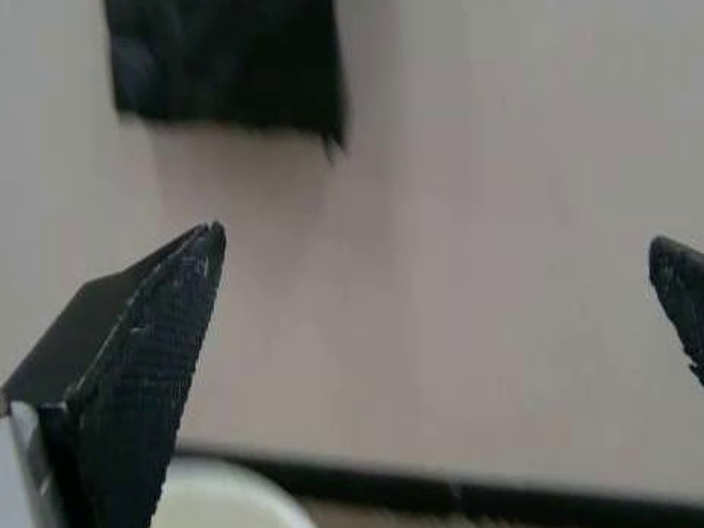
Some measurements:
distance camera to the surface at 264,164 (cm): 54.8
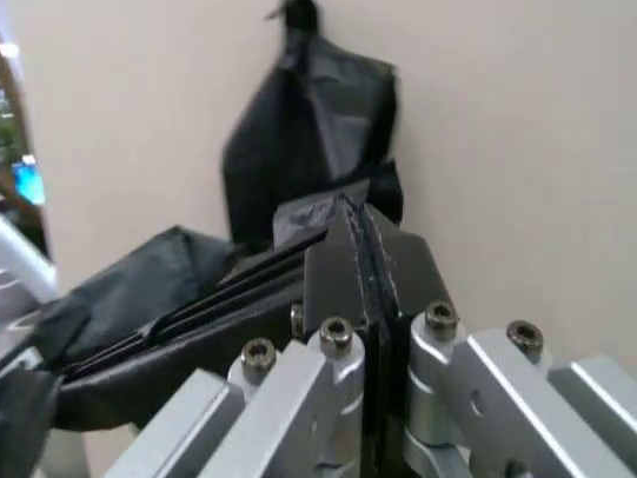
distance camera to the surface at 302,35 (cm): 47.1
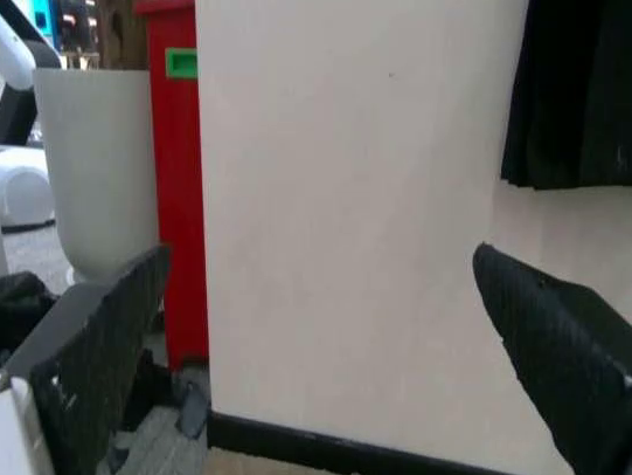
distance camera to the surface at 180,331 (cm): 81.1
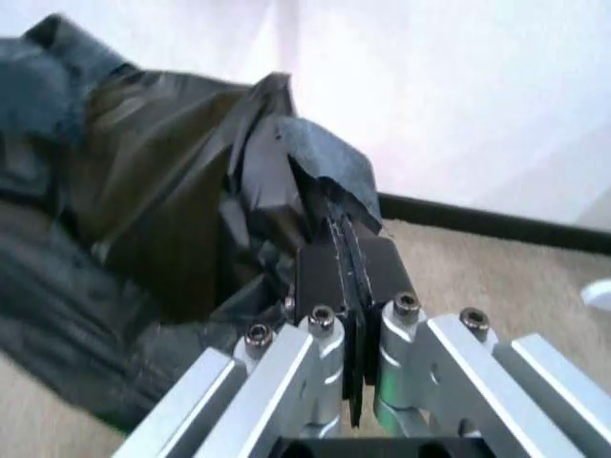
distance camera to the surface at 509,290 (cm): 65.0
